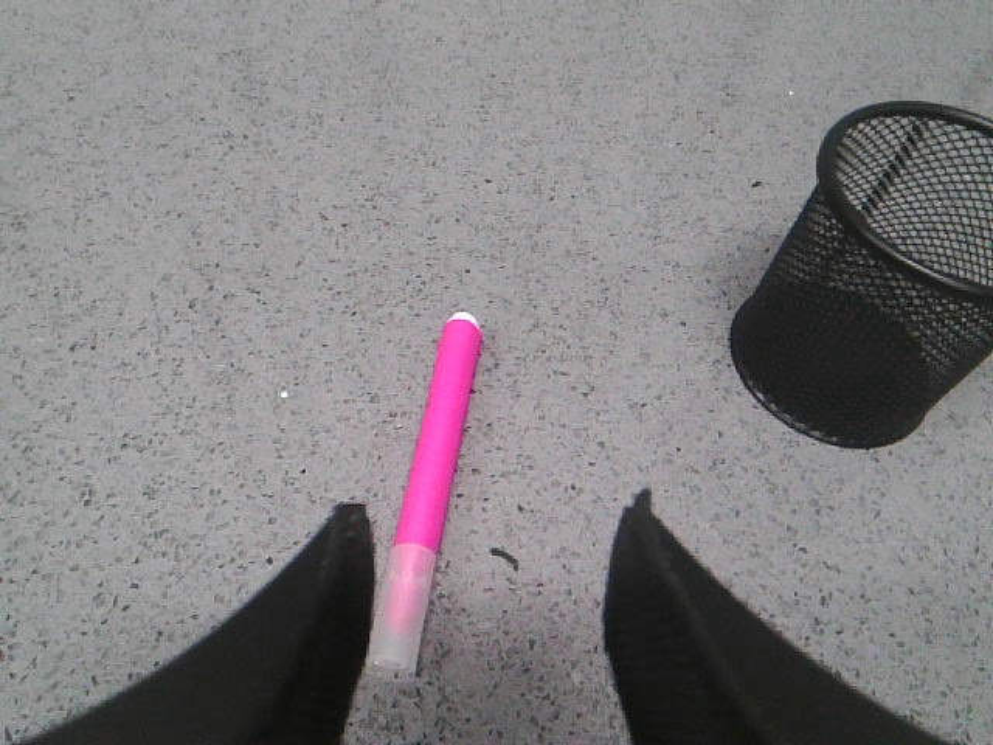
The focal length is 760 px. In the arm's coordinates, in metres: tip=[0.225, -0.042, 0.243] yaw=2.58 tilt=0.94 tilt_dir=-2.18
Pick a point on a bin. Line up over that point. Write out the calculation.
Bin: pixel (868, 294)
Spot straight below the gripper: (446, 701)
Gap right in the picture ~ 0.123 m
Gap up in the picture ~ 0.111 m
Picture right, in the arm's axes = (cos(yaw), sin(yaw)) = (cos(2.58), sin(2.58)) = (-0.846, 0.533)
Picture up, in the arm's axes = (-sin(yaw), cos(yaw)) = (-0.533, -0.846)
Move = gap right * picture right + gap up * picture up = 0.123 * (-0.846, 0.533) + 0.111 * (-0.533, -0.846) = (-0.163, -0.028) m
New position = tip + move = (0.225, -0.042) + (-0.163, -0.028) = (0.062, -0.070) m
Length of the move = sqrt((-0.163)**2 + (-0.028)**2) = 0.165 m
Lined up already (within 0.02 m)? 0.165 >= 0.02, so no
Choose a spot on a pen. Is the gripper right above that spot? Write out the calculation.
Pen: pixel (436, 480)
Spot straight below the gripper: (446, 701)
Gap right in the picture ~ -0.008 m
Gap up in the picture ~ 0.065 m
Picture right, in the arm's axes = (cos(yaw), sin(yaw)) = (cos(2.58), sin(2.58)) = (-0.846, 0.533)
Picture up, in the arm's axes = (-sin(yaw), cos(yaw)) = (-0.533, -0.846)
Move = gap right * picture right + gap up * picture up = -0.008 * (-0.846, 0.533) + 0.065 * (-0.533, -0.846) = (-0.028, -0.059) m
New position = tip + move = (0.225, -0.042) + (-0.028, -0.059) = (0.197, -0.101) m
Length of the move = sqrt((-0.028)**2 + (-0.059)**2) = 0.065 m
Lined up (within 0.02 m)? 0.065 >= 0.02, so no
